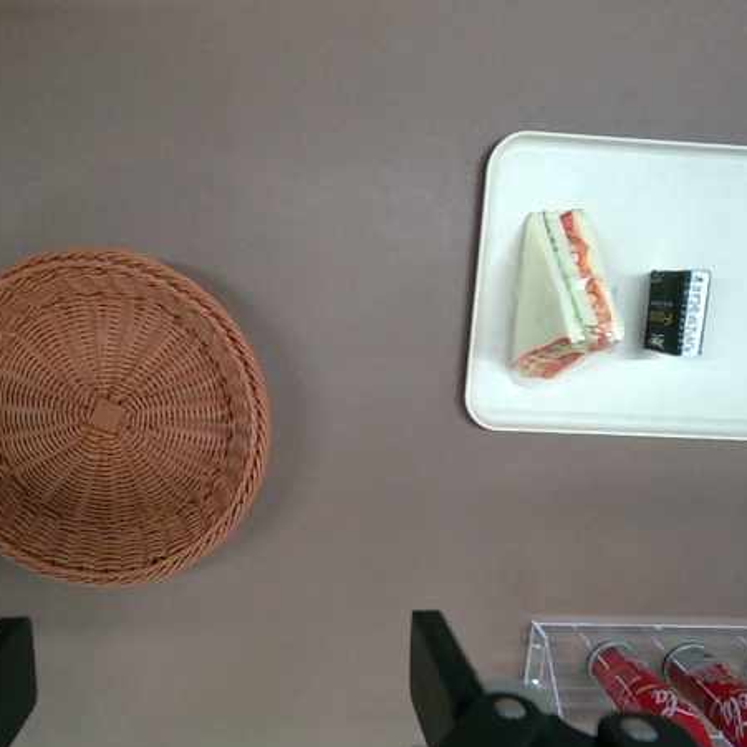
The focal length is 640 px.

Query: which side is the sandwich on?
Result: Right.
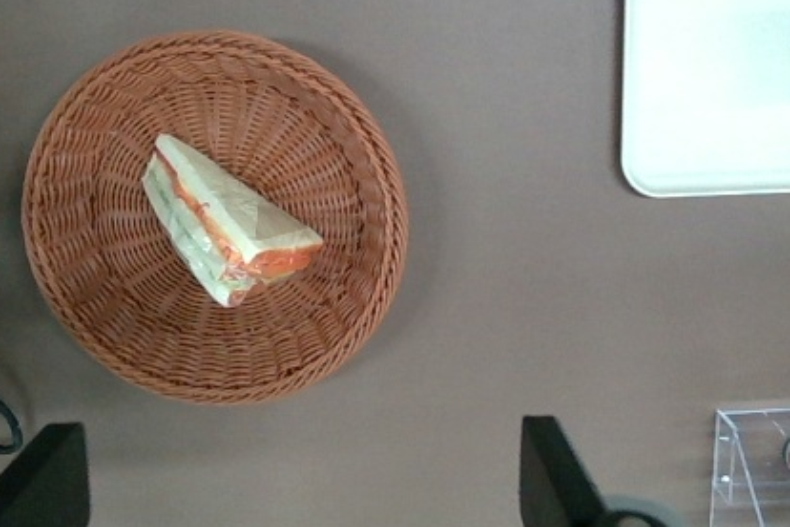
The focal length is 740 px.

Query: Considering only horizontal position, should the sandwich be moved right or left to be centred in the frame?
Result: Right.
